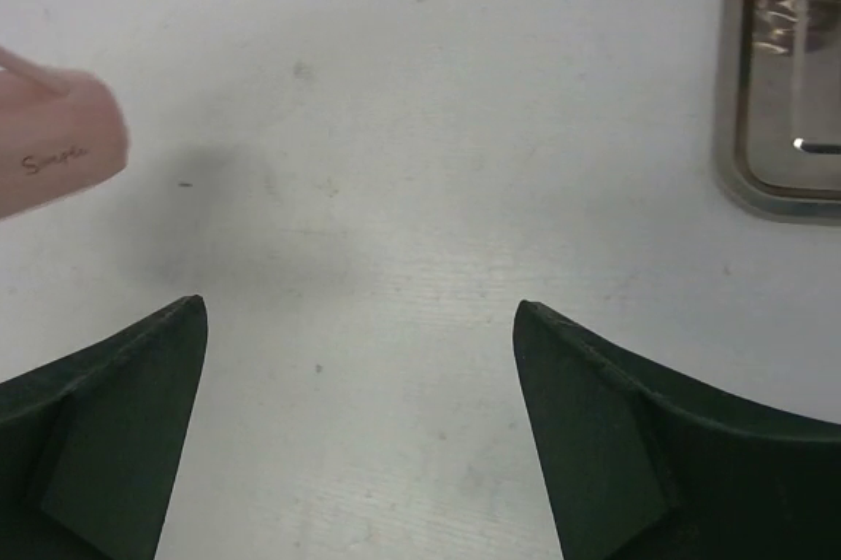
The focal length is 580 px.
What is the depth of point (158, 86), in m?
0.487
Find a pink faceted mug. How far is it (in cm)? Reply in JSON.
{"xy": [5, 140], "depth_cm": 29.6}
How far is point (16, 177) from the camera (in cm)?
30.4
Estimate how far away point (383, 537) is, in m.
0.355
